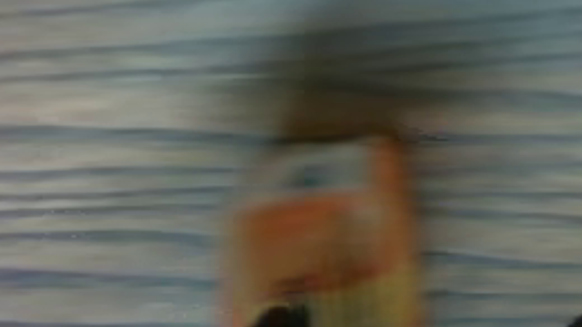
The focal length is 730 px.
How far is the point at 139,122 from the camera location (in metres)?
0.158

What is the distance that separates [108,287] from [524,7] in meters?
0.105

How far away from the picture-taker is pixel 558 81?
144 millimetres

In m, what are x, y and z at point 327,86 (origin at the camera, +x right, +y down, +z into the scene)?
(0.008, -0.016, 0.152)

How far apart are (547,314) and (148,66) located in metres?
0.099

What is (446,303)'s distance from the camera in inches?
6.13

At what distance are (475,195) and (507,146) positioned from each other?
1.2cm

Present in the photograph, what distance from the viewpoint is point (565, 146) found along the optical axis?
0.480ft

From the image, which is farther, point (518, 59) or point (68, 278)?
point (68, 278)

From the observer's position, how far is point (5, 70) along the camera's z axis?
16.0 centimetres

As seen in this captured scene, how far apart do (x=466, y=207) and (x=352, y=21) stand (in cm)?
4.6

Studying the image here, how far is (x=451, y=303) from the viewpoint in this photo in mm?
156

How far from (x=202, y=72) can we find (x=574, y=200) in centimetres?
8.2

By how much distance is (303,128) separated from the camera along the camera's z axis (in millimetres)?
154

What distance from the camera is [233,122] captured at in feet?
0.510

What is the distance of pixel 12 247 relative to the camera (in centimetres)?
16.6

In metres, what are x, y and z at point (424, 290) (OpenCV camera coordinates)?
(0.029, 0.027, 0.156)

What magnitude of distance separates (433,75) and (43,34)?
80 millimetres

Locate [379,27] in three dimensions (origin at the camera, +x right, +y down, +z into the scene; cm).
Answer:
(1.8, -2.8, 14.8)
